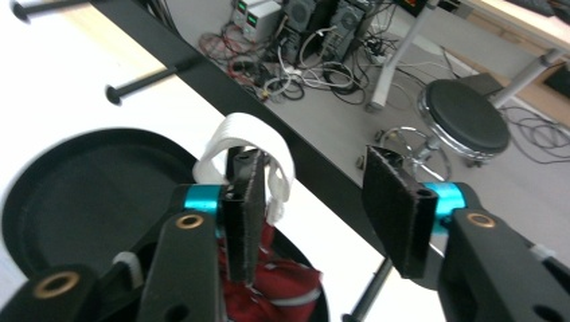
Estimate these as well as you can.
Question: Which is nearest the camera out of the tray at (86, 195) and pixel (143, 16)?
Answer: Pixel (143, 16)

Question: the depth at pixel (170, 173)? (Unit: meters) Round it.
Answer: 0.31 m

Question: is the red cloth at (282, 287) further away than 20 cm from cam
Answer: Yes

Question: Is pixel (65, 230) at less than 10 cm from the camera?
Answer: No

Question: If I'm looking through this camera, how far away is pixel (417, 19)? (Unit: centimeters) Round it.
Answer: 139 cm

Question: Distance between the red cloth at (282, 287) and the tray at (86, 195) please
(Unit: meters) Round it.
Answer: 0.20 m

